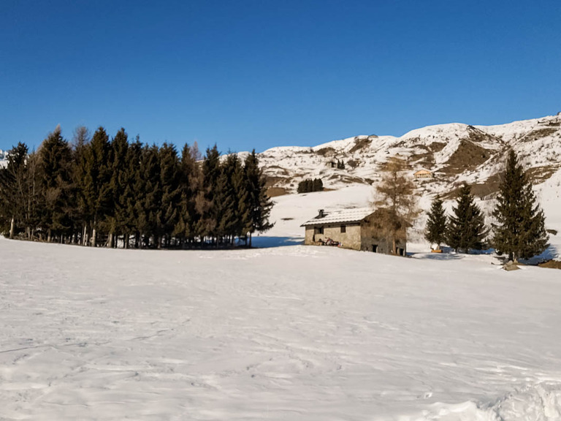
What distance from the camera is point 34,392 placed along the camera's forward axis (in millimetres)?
4992

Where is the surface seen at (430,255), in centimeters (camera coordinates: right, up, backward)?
(1766, -529, -4622)

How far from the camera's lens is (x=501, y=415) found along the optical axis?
4543mm

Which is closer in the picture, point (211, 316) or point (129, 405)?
point (129, 405)

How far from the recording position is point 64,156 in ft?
135

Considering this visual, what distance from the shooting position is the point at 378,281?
21625 mm

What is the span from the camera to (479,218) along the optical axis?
159ft

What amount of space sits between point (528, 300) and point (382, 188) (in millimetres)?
24089

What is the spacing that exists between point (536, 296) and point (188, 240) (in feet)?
126

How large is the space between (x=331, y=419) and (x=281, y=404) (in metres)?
0.73

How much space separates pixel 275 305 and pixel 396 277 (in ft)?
42.3

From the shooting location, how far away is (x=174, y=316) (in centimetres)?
1052

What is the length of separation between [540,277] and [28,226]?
148ft

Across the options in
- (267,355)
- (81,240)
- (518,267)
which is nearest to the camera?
(267,355)

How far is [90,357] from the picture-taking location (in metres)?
6.56

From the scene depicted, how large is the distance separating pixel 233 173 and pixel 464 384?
4413 centimetres

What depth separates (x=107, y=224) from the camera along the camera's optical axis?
1524 inches

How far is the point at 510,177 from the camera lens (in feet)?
126

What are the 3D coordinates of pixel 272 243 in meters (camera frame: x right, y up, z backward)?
(-1.07, -4.64, -54.78)

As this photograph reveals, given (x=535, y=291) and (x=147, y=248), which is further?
(x=147, y=248)

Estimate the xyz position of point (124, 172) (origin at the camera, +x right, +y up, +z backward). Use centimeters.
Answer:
(-1610, 396, -4056)

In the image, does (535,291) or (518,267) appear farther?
(518,267)

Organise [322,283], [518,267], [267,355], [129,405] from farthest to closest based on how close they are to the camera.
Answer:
[518,267]
[322,283]
[267,355]
[129,405]
